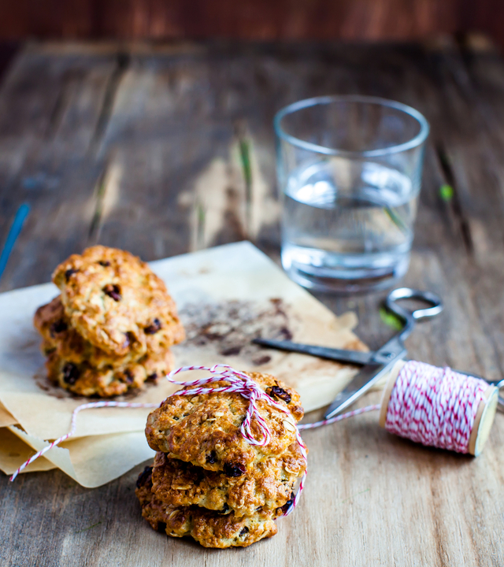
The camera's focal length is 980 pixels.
I'm curious how long the spool of twine at 439,406 is.
Around 2.0 in.
Is the breadth of the glass of water at 348,190 smaller than 7 in?
Yep.
how long is the wooden spool at 479,417 actually, not in the image
Around 2.0 in.
Is the wooden spool at 479,417 or the glass of water at 348,190 the nearer one?
The wooden spool.
Does a 0.8 in opening suffice to grasp the spool of twine at 439,406 across its width?
Nope.
Estimate the actual length of the glass of water at 348,190.
Around 4.6 in.
